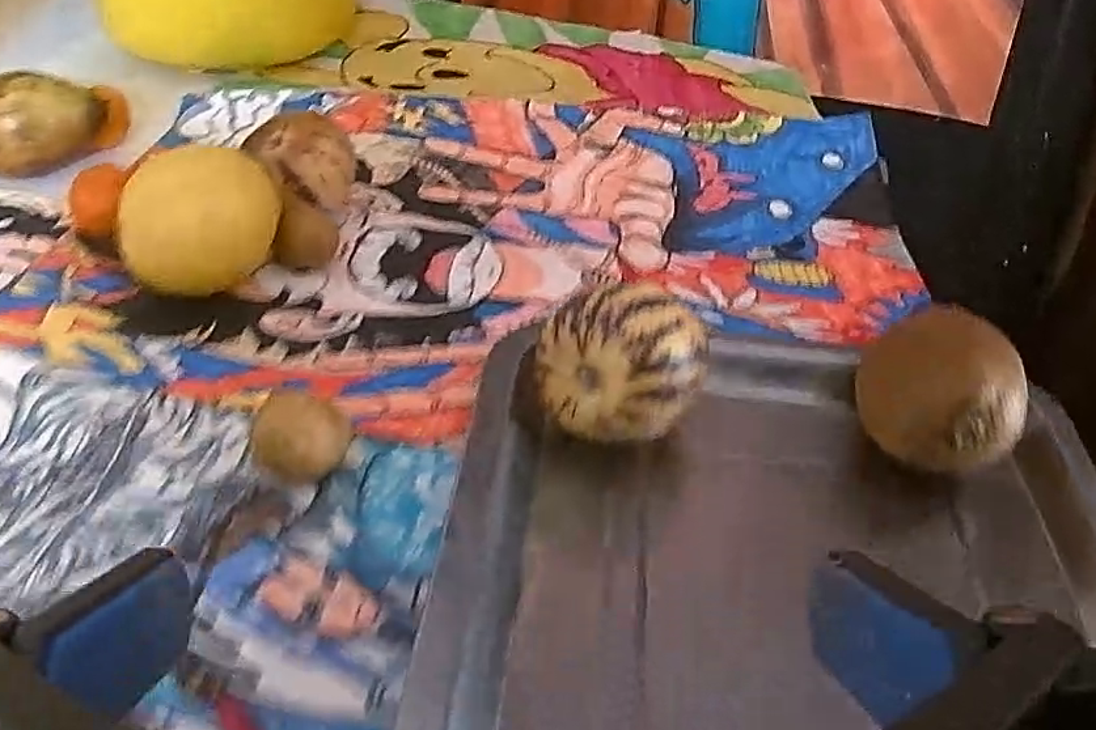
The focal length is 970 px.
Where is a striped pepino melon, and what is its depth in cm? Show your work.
Pixel: (622, 364)
Edge pixels: (532, 360), (707, 368)
Apparent size = sqrt((707 - 532)^2 + (368 - 360)^2) = 175 px
Actual size: about 5.3 cm
Distance from the camera = focal length * actual size / apparent size = 970 * 5.3 / 175 = 29.4 cm
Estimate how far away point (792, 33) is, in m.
0.934
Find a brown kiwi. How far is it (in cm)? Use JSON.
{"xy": [938, 383], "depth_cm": 27.0}
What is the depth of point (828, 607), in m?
0.126
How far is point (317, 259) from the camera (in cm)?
37.2
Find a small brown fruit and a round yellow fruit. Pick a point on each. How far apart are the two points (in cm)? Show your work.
Small brown fruit: at (300, 436), depth: about 26.0 cm
Round yellow fruit: at (195, 219), depth: about 32.7 cm
Gap in the image plane: about 8.5 cm
Depth gap = 32.7 - 26.0 = 6.7 cm
Total distance = sqrt(gap in the image plane^2 + depth gap^2) = sqrt(8.5^2 + 6.7^2) = 10.8 cm
